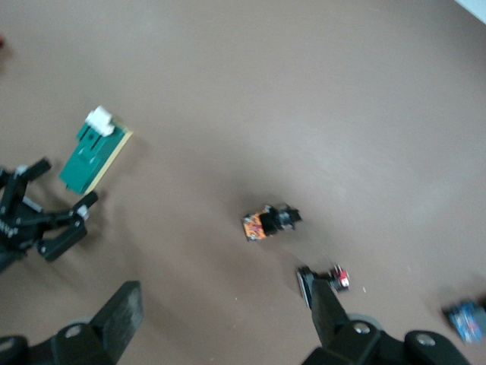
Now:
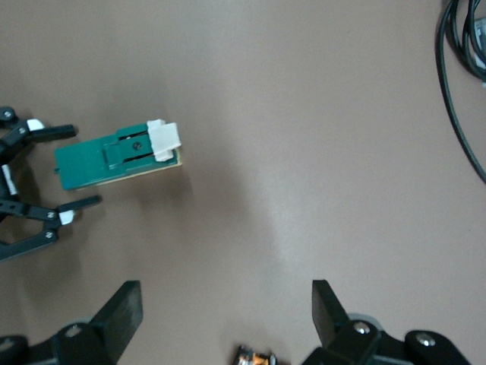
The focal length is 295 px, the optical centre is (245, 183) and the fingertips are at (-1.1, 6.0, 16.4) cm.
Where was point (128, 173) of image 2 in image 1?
[103, 158]
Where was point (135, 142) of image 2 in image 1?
[89, 135]
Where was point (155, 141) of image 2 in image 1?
[97, 125]
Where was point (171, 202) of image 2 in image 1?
[144, 159]
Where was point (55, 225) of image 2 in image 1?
[78, 218]
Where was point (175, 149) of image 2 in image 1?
[112, 121]
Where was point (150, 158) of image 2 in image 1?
[102, 137]
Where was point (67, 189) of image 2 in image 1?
[80, 192]
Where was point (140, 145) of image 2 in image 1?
[93, 135]
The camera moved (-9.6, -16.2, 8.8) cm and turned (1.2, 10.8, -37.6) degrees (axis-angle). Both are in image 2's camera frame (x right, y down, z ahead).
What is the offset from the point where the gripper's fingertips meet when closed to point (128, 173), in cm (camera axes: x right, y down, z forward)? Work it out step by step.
Same point in image 1: (103, 158)
Lens distortion: small
Corrected for the turn = (103, 158) rotated by (-1.2, -10.8, 37.6) degrees = (82, 53)
Parallax in y = 53 − 173 = -120 px
Pixels from centre = 53 − 183 = -130 px
Depth = (focal length × move down − pixels from centre × move ahead) / parallax = (295 × (-16.2) − (-130) × 8.8) / (-120) = (-4779 − (-1144)) / (-120) = -3635 / (-120) = 30.3 cm
Right of the camera = (x − centre x) × depth / focal length = (128 − 245) × 30.3 / 295 = -12.0 cm
Down from the camera = (y − centre y) × depth / focal length = (173 − 183) × 30.3 / 295 = -1.0 cm
From the fingertips = (right, down, depth) − fingertips = (-12.0, -1.0, 30.3) − (-1.1, 6.0, 16.4) = (-10.9, -7.0, 13.9) cm
Between the fingers? no
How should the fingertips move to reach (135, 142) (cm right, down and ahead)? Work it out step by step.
Same point in image 1: (89, 135)
Lens distortion: small
Corrected for the turn = (89, 135) rotated by (-1.2, -10.8, 37.6) degrees = (85, 23)
Parallax in y = 23 − 142 = -119 px
Pixels from centre = 23 − 183 = -160 px
Depth = (focal length × move down − pixels from centre × move ahead) / parallax = (295 × (-16.2) − (-160) × 8.8) / (-119) = (-4779 − (-1408)) / (-119) = -3371 / (-119) = 28.3 cm
Right of the camera = (x − centre x) × depth / focal length = (135 − 245) × 28.3 / 295 = -10.6 cm
Down from the camera = (y − centre y) × depth / focal length = (142 − 183) × 28.3 / 295 = -3.9 cm
From the fingertips = (right, down, depth) − fingertips = (-10.6, -3.9, 28.3) − (-1.1, 6.0, 16.4) = (-9.5, -9.9, 11.9) cm
Between the fingers? no
